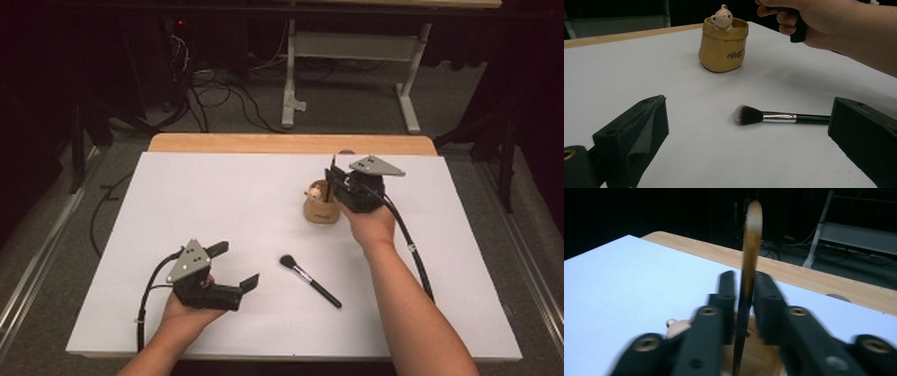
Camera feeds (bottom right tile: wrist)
Going straight from the upright brush handle at (x=748, y=278) to point (x=774, y=273) covers 267 mm.
From the viewpoint of this photo, point (x=598, y=294) is 295 mm away.
Between the upright brush handle at (x=748, y=278) and point (x=872, y=248), the object deeper in the scene is point (x=872, y=248).
Between point (x=859, y=317) and point (x=586, y=269), the one lying at greater depth is point (x=586, y=269).
The distance from the camera to point (x=774, y=273) is 348 mm.
The picture puts point (x=669, y=239) at a depth of 500 mm.
